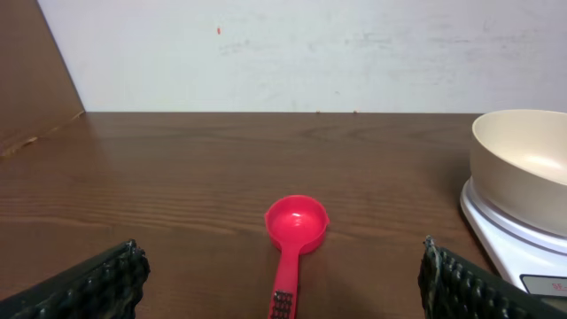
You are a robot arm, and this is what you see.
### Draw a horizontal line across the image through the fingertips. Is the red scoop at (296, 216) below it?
Nope

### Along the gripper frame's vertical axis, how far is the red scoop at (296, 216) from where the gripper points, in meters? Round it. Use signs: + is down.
0.12

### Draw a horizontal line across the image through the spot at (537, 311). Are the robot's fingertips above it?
Yep

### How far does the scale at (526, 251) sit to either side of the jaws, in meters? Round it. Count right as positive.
0.22

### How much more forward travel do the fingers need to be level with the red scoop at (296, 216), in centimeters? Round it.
19

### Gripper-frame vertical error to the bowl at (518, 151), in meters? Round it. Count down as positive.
0.07

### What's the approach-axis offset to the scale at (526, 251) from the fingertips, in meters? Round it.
0.13

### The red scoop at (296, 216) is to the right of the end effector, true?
Yep

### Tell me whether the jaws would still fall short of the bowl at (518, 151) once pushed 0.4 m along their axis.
Nope

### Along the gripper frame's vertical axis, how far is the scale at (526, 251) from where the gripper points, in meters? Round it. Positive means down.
0.12

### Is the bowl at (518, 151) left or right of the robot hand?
right

